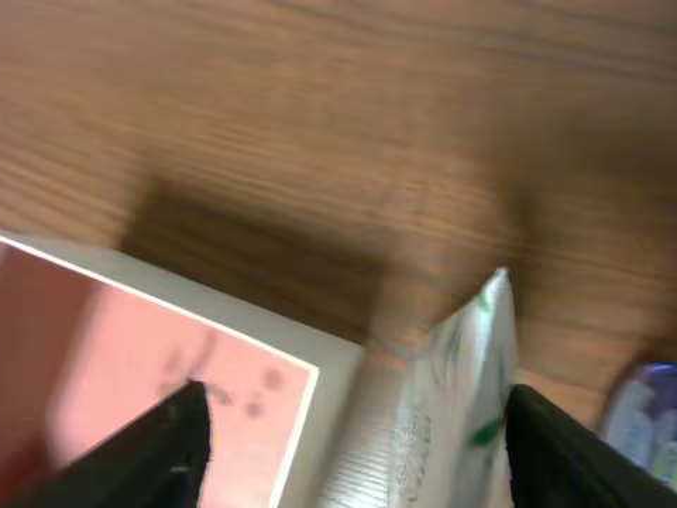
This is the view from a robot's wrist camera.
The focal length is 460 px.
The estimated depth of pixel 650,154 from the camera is 24.1 cm.
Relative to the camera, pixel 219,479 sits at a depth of 27.9 cm.
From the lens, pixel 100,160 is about 33.0 cm away.
